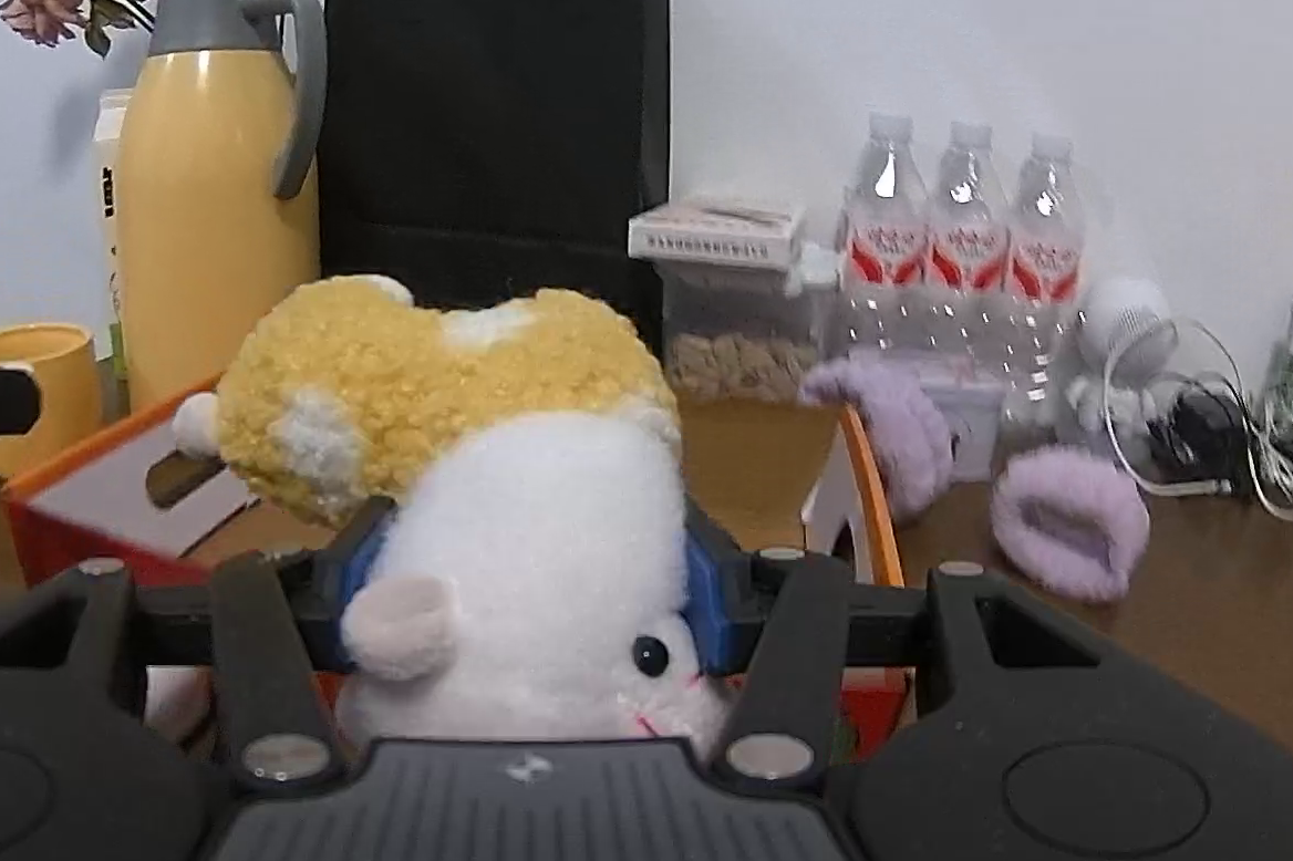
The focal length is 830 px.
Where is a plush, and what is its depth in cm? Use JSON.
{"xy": [520, 603], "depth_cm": 9.7}
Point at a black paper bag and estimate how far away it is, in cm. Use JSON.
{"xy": [496, 138], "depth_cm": 55.8}
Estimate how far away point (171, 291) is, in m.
0.47
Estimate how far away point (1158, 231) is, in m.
0.51
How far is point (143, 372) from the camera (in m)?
0.49
